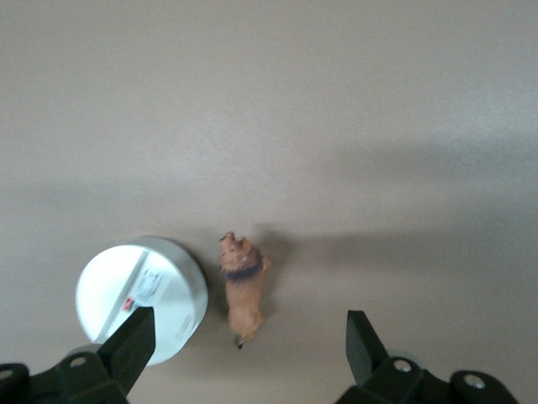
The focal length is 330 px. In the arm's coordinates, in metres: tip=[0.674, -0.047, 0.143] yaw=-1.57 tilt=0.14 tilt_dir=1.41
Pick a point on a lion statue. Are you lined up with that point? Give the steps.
Lion statue: at (241, 290)
Going straight down, the gripper lands at: (282, 260)
Offset right in the image ≈ -0.025 m
Offset up in the image ≈ -0.009 m
Image right, in the arm's axes = (cos(yaw), sin(yaw)) = (cos(-1.57), sin(-1.57)) = (0.001, -1.000)
Image up, in the arm's axes = (-sin(yaw), cos(yaw)) = (1.000, 0.001)
Move = offset right × image right + offset up × image up = -0.025 × (0.001, -1.000) + (-0.009) × (1.000, 0.001) = (-0.009, 0.025) m
Goal = tip + move = (0.674, -0.047) + (-0.009, 0.025) = (0.665, -0.022) m
Length of the move = √((-0.009)² + 0.025²) = 0.027 m
Lined up (within 0.02 m)? 0.027 ≥ 0.02, so no
